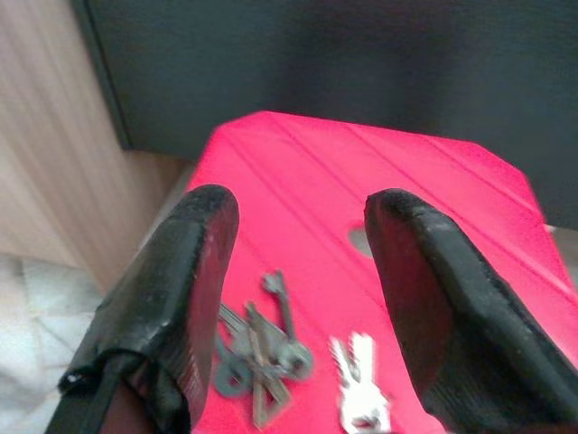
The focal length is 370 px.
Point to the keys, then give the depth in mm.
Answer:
(271, 347), 175 mm

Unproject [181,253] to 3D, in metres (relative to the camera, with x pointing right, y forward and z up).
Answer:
(-0.018, 0.063, -0.007)

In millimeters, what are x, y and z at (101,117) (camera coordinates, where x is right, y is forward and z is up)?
(-287, 562, 142)

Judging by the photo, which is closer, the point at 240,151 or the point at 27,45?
the point at 240,151

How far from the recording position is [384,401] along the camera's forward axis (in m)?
0.161

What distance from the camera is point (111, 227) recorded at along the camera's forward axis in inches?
25.65

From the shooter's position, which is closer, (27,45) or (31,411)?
(27,45)

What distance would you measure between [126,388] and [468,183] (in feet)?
0.915

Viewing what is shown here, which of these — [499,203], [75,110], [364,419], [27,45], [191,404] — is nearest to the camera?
[191,404]

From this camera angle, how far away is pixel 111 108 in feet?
1.782

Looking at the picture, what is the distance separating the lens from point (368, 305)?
0.200 m

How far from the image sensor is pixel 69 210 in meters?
0.539

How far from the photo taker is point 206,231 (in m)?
0.070

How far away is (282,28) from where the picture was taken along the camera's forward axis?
0.417m

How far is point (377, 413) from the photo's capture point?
0.158 metres

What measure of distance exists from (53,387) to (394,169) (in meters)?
0.624

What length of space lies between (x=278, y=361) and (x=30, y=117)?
0.447 metres

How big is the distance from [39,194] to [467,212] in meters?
0.504
